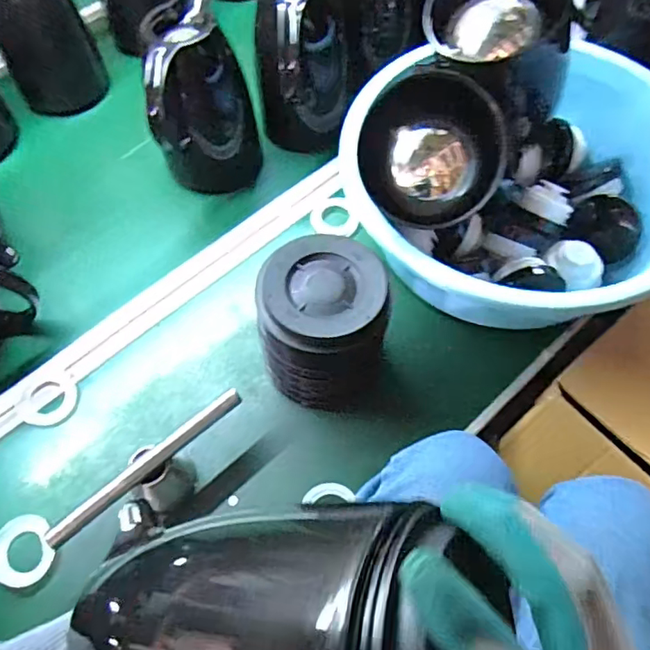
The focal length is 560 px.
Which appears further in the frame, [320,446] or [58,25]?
[58,25]

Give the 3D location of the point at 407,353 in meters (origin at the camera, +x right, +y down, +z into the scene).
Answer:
(0.089, 0.031, 0.600)

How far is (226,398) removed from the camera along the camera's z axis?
529mm

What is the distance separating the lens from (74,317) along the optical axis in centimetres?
68.5

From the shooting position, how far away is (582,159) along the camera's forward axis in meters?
0.699

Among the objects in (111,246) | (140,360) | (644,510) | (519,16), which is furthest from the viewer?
(111,246)

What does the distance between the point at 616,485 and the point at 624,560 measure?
60 millimetres

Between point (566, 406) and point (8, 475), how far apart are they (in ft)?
1.858

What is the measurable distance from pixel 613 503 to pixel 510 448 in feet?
0.593

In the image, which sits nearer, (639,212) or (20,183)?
(639,212)

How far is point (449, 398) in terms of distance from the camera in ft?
1.960

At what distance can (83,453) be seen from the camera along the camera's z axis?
56.7 cm

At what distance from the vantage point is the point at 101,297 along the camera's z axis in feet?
2.340

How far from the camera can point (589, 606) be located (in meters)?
0.196

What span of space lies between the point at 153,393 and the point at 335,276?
0.791 feet

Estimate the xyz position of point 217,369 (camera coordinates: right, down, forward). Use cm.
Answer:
(-11.8, 4.8, 61.2)

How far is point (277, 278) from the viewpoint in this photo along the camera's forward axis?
1.635 ft

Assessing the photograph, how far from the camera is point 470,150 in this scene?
50.3 cm

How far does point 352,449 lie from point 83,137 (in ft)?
1.975

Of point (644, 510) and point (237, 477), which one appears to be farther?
point (237, 477)

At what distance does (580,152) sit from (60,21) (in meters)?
0.707

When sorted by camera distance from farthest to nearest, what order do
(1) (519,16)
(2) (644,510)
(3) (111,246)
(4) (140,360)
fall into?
(3) (111,246) > (4) (140,360) > (1) (519,16) > (2) (644,510)

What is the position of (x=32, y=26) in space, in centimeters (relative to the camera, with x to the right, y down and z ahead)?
(-38.5, -39.4, 73.4)
